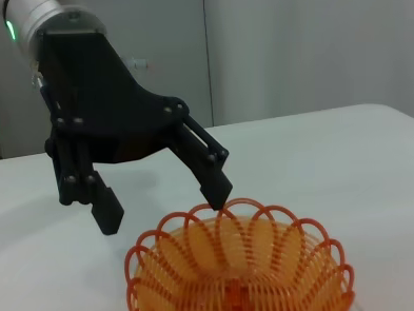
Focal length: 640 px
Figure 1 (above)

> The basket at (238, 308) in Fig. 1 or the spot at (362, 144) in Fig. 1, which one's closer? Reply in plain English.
Depth-wise, of the spot at (362, 144) in Fig. 1 and the basket at (238, 308) in Fig. 1, the nearer is the basket at (238, 308) in Fig. 1.
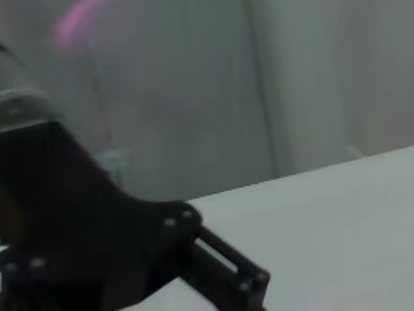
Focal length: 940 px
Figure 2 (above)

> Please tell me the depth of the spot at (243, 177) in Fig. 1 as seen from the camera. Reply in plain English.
Relative to the camera, the spot at (243, 177) in Fig. 1 sits at a depth of 65.7cm.
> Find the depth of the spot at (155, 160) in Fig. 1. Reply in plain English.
The image puts the spot at (155, 160) in Fig. 1 at a depth of 70.4cm.
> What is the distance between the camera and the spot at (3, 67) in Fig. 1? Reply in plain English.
The spot at (3, 67) in Fig. 1 has a depth from the camera of 182.1cm.
